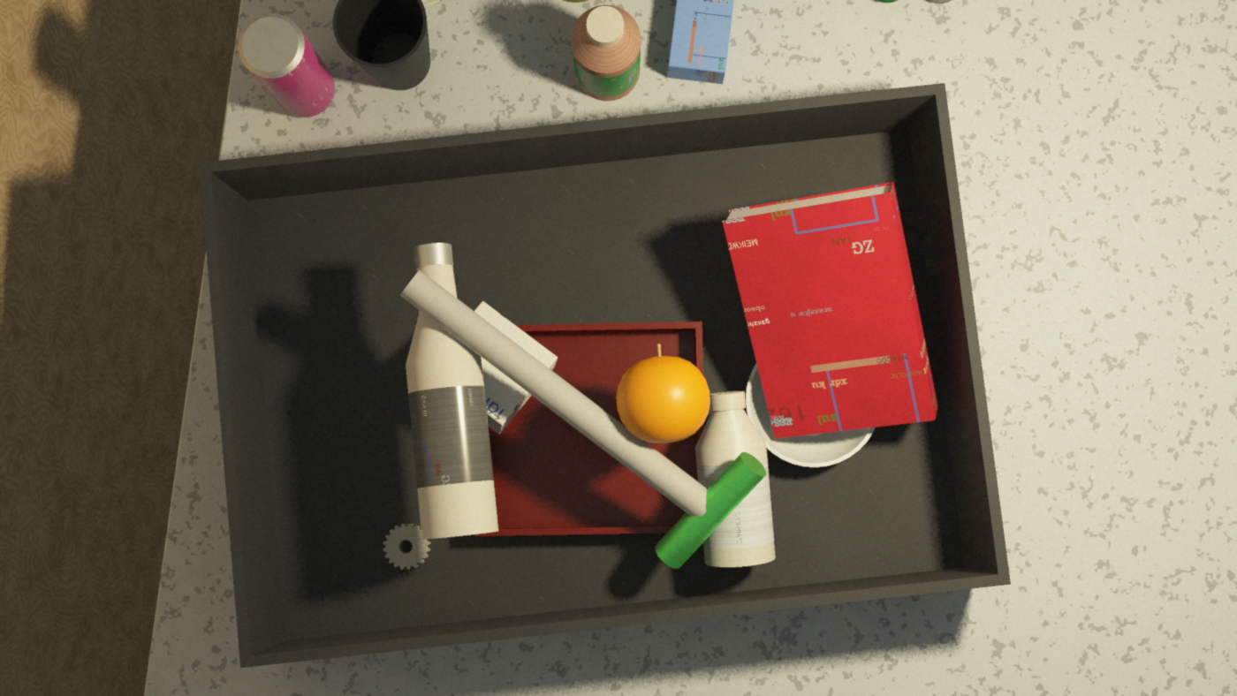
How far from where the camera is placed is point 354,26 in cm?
126.2

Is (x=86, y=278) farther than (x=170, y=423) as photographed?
No

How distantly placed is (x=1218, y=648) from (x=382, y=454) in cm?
73.2

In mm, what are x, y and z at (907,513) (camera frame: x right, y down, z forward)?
(248, 142, 1283)

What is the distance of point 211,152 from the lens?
1.96 m

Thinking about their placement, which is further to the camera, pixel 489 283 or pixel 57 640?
pixel 57 640

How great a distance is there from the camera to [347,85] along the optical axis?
4.348ft

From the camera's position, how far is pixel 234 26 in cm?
199.7

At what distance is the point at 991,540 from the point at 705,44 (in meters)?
0.48

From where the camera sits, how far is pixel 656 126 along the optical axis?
1206 millimetres

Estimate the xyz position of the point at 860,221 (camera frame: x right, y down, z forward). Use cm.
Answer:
(18.8, -9.8, 116.3)

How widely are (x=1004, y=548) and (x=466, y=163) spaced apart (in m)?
0.54

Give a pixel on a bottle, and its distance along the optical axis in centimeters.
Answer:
[754, 512], 121.0 centimeters

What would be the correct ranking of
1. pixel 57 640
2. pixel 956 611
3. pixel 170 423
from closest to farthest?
pixel 956 611 < pixel 57 640 < pixel 170 423

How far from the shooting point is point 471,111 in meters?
1.32

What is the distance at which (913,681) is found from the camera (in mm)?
1272

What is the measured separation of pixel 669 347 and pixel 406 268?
239mm

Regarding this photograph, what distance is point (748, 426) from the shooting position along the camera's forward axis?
1.22 meters
